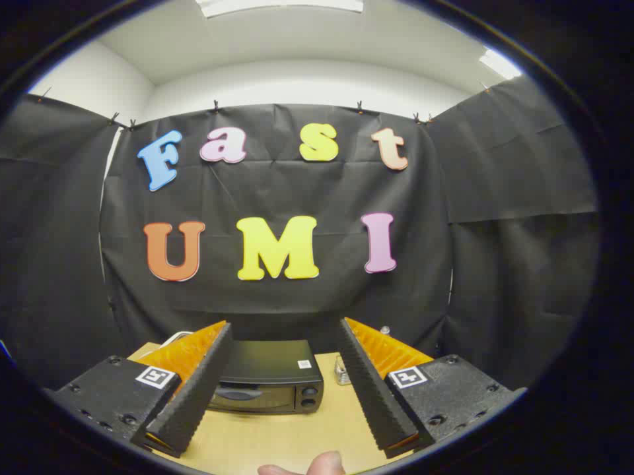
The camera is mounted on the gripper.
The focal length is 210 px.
Operator: How much extra distance from the camera does pixel [193, 174] have compared with the toaster oven at [268, 378]? In meters, please.
Robot: 0.499 m
Operator: What's the camera's distance to pixel [325, 121]? In meters, please.
Robot: 1.016 m
Operator: What depth would a depth sensor at the camera report for pixel [263, 249]? In meters, please.
Robot: 0.910 m
Operator: How far apart are pixel [263, 249] and the toaster oven at [268, 378] in real space, point to point? In meters, please.
Robot: 0.631 m
Operator: What's the distance from my viewpoint to pixel [352, 219]? In meters, please.
Robot: 0.987 m
Operator: How far is pixel [290, 257] from where the picture was taken? In meters, please.
Robot: 0.925 m
Operator: Given 1.9 m, is pixel [192, 119] nearer the camera than that? Yes or no?
Robot: yes
Operator: Guess how far pixel [173, 172] is from the lens. In meters, please.
Robot: 0.856 m
